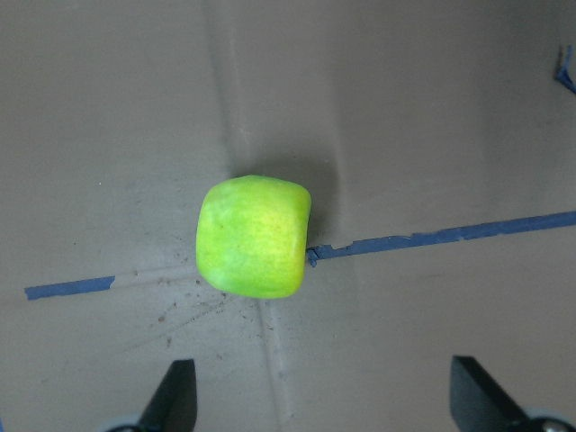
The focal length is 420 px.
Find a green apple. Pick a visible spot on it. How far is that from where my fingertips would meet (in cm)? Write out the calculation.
Where the fingertips would meet: at (321, 369), depth ≈ 16.0 cm
Green apple: at (253, 222), depth ≈ 23.4 cm
Ahead = object depth - fingertip depth = 23.4 - 16.0 = 7.4 cm
Right of the fingertips ≈ -3.3 cm
Down from the fingertips ≈ -5.5 cm
Total distance = √(ahead² + right² + down²) = √(7.4² + (-3.3)² + (-5.5)²) = 9.8 cm
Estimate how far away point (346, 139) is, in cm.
29.3
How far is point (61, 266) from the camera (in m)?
0.319
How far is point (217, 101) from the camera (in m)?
0.293
